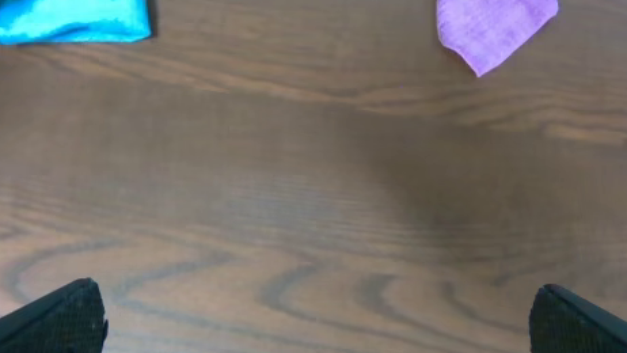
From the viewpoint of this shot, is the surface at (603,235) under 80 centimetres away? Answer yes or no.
Yes
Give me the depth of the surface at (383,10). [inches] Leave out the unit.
21.9
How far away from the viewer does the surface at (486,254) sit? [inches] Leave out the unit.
17.7
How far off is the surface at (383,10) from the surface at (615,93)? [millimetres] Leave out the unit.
308
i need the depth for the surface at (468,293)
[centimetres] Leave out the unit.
43.3
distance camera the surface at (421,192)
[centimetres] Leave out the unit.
46.8
